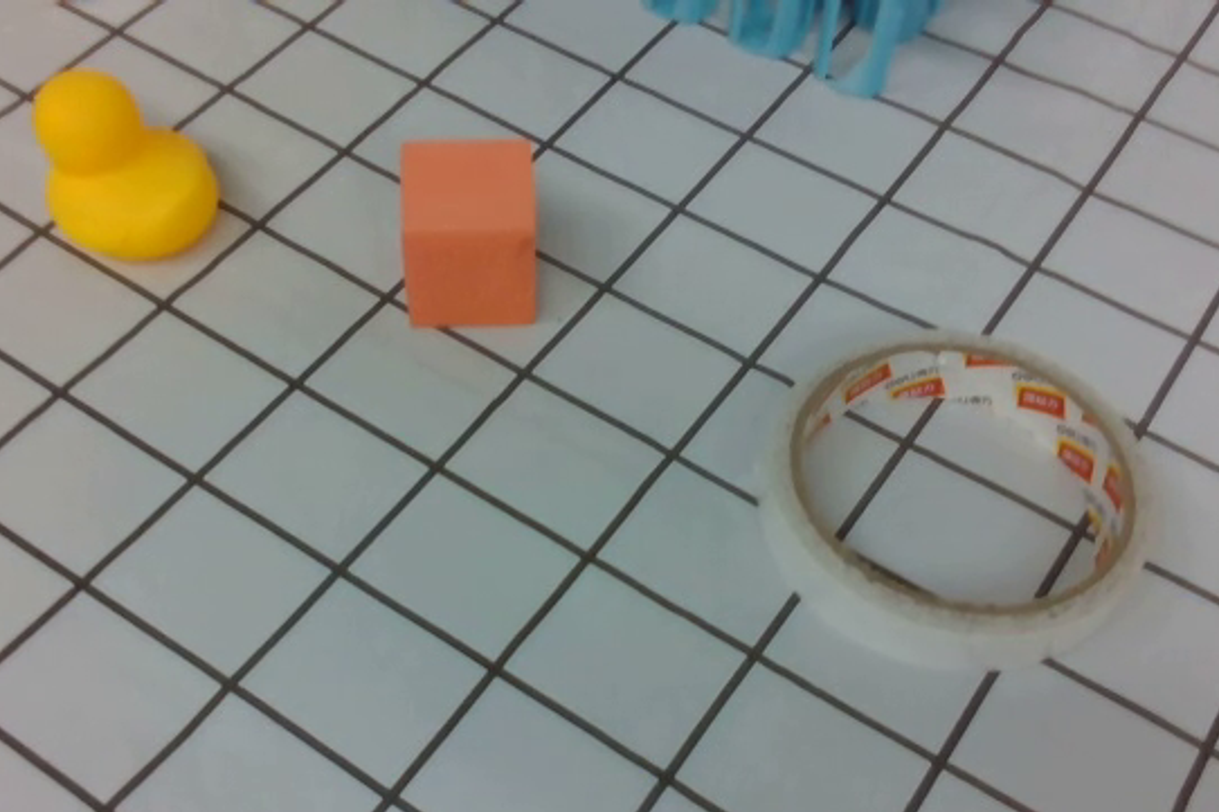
* **the tape roll @ (882, 612) width:** 9.4 cm.
